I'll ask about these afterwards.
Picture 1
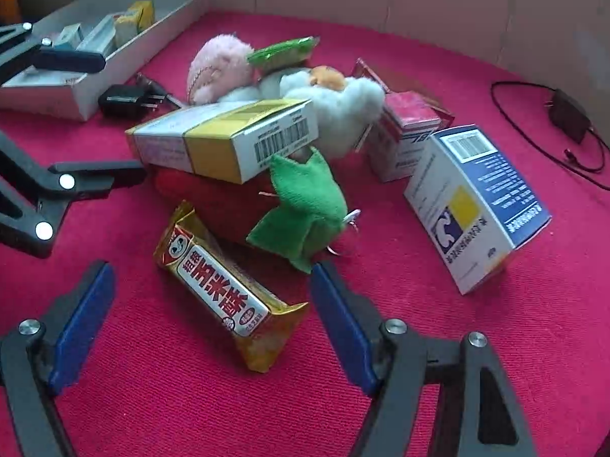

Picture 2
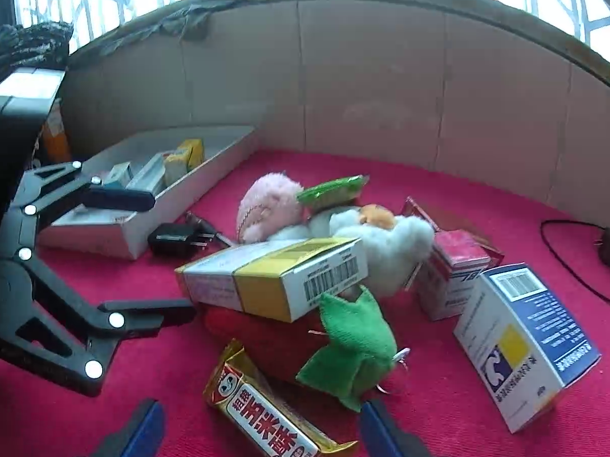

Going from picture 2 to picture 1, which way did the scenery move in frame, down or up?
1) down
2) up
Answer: 2) up
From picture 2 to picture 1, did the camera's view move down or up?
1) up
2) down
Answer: 2) down
